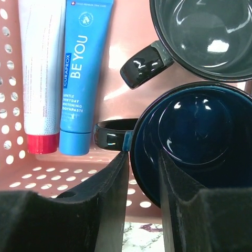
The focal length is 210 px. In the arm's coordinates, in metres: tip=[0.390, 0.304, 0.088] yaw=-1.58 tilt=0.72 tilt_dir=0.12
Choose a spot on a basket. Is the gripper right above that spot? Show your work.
Basket: pixel (2, 173)
Spot straight below the gripper: (143, 154)
Gap right in the picture ≈ -0.135 m
Gap up in the picture ≈ -0.026 m
Picture right, in the arm's axes = (cos(yaw), sin(yaw)) = (cos(-1.58), sin(-1.58)) = (-0.009, -1.000)
Picture up, in the arm's axes = (-sin(yaw), cos(yaw)) = (1.000, -0.009)
Move = gap right × picture right + gap up × picture up = -0.135 × (-0.009, -1.000) + (-0.026) × (1.000, -0.009) = (-0.025, 0.135) m
New position = tip + move = (0.390, 0.304) + (-0.025, 0.135) = (0.365, 0.439) m
Length of the move = √((-0.025)² + 0.135²) = 0.137 m
Lined up (within 0.02 m)? 0.137 ≥ 0.02, so no
